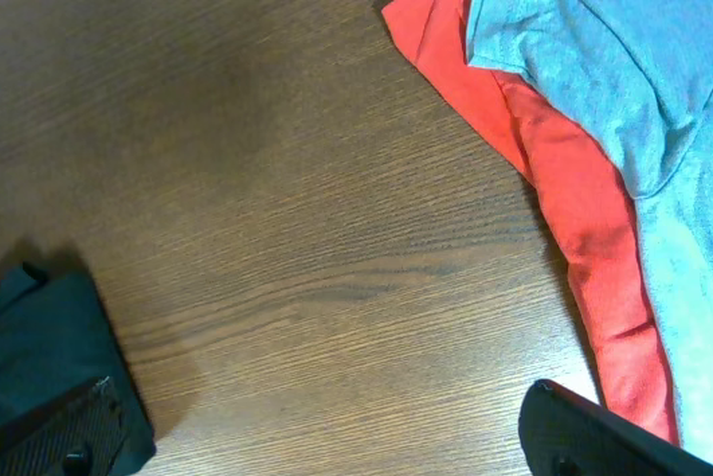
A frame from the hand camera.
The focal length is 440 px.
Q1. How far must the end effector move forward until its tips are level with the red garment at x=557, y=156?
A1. 15.1 centimetres.

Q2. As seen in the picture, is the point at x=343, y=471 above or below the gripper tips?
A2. Below.

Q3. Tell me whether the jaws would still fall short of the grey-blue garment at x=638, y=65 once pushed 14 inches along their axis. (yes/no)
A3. No.

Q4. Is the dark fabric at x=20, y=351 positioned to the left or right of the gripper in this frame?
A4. Left.

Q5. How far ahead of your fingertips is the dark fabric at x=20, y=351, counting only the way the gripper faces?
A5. 17.6 centimetres.

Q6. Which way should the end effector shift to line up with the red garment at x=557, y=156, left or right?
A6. Right.

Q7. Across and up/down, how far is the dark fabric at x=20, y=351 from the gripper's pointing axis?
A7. Left by 21.6 centimetres; down by 13.0 centimetres.

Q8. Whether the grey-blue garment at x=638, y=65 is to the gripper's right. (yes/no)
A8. Yes.

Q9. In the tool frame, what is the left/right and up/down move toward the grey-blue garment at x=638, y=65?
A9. Right by 15.2 centimetres; up by 6.2 centimetres.

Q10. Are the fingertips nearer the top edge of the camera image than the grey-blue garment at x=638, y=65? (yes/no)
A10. No.

